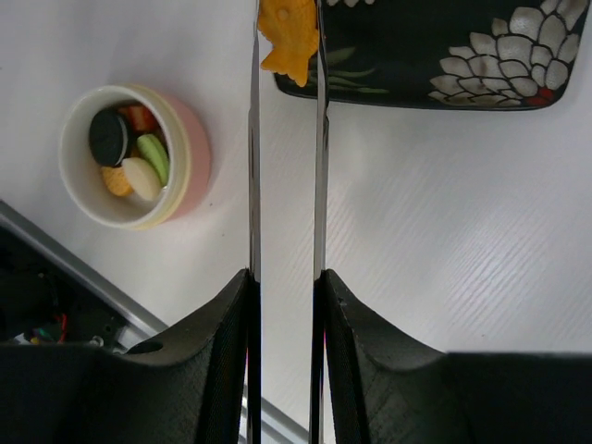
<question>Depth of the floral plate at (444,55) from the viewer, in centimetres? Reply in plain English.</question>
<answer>Along the camera's viewing axis, the floral plate at (444,55) is 24.5 cm out.</answer>
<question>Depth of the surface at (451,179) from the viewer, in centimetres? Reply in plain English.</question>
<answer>Along the camera's viewing axis, the surface at (451,179) is 26.6 cm out.</answer>
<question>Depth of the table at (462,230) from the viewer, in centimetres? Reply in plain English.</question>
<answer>Along the camera's viewing axis, the table at (462,230) is 26.9 cm out.</answer>
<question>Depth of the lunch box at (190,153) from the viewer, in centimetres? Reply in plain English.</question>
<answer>Along the camera's viewing axis, the lunch box at (190,153) is 27.4 cm out.</answer>
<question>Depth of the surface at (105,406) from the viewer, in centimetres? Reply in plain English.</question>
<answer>Along the camera's viewing axis, the surface at (105,406) is 3.3 cm out.</answer>
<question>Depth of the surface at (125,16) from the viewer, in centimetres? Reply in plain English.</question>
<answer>Along the camera's viewing axis, the surface at (125,16) is 31.4 cm out.</answer>
